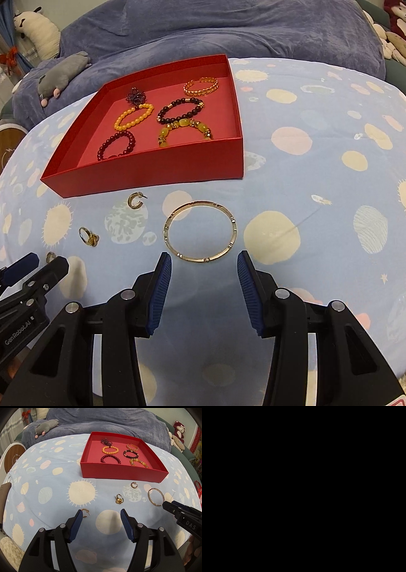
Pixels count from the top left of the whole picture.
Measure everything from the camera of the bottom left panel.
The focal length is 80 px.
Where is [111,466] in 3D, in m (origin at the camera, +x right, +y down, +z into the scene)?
(0.021, -0.048, 0.153)

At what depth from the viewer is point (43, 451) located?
0.262 meters

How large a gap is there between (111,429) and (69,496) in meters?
0.858

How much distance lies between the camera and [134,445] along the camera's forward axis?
30.7 centimetres

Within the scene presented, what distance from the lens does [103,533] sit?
0.124 metres

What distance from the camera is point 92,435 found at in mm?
284

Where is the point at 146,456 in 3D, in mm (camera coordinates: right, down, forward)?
(190, -143, 267)

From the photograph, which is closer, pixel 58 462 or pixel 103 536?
pixel 103 536

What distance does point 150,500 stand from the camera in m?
0.165

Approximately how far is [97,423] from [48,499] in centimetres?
99.9

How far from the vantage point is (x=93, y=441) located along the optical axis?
0.996 feet

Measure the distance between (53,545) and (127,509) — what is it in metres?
0.167

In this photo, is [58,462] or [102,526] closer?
[102,526]

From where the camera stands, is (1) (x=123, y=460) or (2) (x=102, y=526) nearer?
(2) (x=102, y=526)

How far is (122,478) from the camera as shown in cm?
18.6

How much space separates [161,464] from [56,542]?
0.297m

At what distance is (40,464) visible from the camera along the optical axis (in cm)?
21.2
